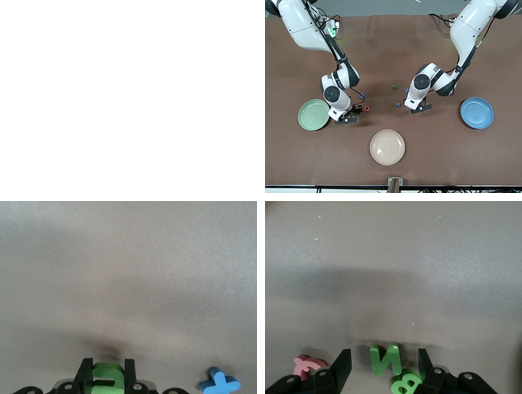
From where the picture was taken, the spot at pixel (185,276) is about sixteen centimetres away.
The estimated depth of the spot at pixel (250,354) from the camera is seventeen centimetres.
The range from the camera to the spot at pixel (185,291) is sixteen centimetres.
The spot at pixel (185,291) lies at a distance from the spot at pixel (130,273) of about four centimetres.
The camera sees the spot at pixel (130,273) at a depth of sixteen centimetres.
